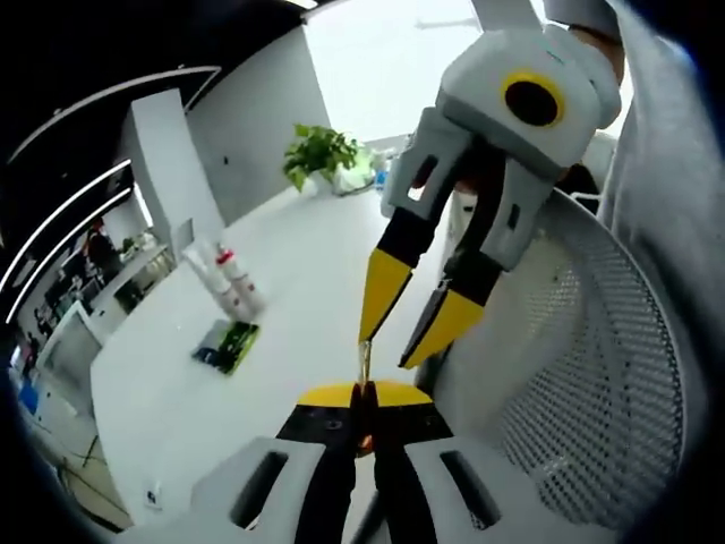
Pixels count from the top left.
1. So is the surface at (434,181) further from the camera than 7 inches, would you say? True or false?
false
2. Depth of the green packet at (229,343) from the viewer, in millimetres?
I'd estimate 379 millimetres.
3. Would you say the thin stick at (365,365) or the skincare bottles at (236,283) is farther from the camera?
The skincare bottles, it's more distant.
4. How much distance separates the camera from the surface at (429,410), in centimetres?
The surface at (429,410) sits about 7.6 centimetres away.
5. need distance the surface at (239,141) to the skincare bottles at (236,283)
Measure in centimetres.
Straight line: 315.4 centimetres.
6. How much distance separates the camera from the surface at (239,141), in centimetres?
Roughly 256.0 centimetres.
